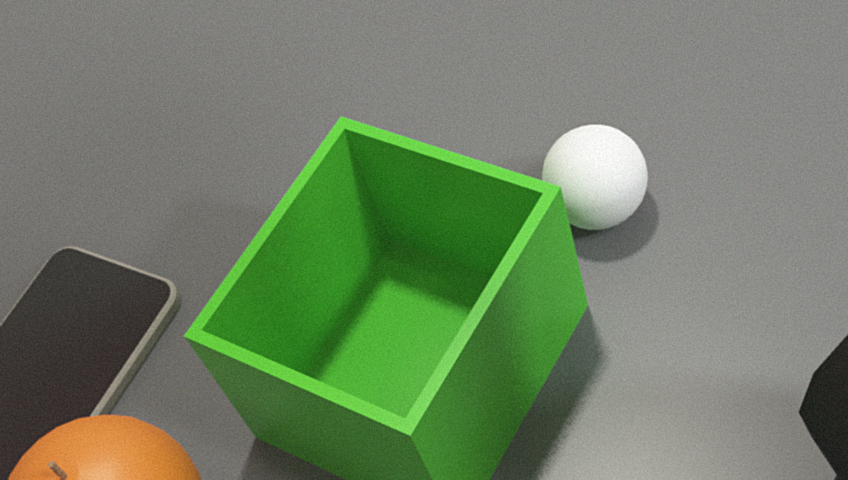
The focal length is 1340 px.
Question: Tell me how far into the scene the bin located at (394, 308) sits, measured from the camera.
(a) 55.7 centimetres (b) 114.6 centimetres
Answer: (a) 55.7 centimetres

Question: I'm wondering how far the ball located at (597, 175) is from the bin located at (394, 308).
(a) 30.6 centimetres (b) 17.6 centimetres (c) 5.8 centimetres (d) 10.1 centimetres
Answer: (d) 10.1 centimetres

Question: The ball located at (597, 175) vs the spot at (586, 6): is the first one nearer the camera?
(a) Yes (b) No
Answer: (a) Yes

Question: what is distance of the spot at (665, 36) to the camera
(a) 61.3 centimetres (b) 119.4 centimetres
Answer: (a) 61.3 centimetres

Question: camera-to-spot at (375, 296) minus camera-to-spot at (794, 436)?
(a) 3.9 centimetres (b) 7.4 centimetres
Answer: (b) 7.4 centimetres

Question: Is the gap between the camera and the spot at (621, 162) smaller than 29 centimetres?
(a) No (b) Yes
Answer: (a) No

